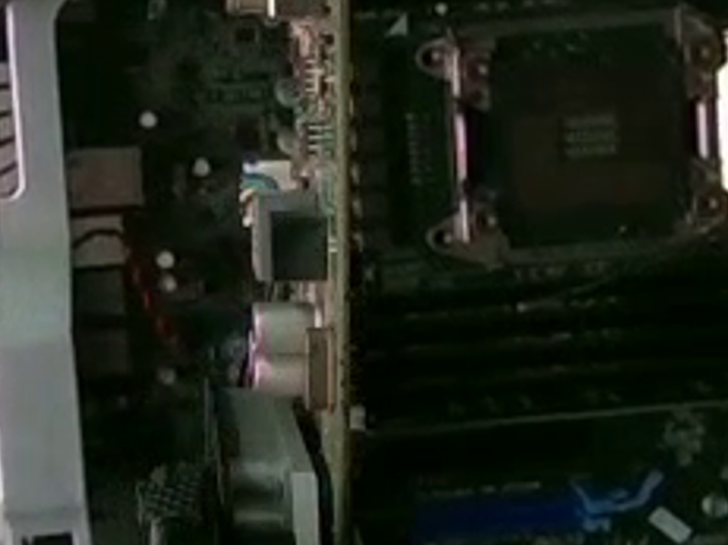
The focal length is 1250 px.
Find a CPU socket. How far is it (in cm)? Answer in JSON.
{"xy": [581, 111], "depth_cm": 38.3}
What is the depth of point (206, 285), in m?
0.383
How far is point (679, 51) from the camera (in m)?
0.382
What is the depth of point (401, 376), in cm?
38.3
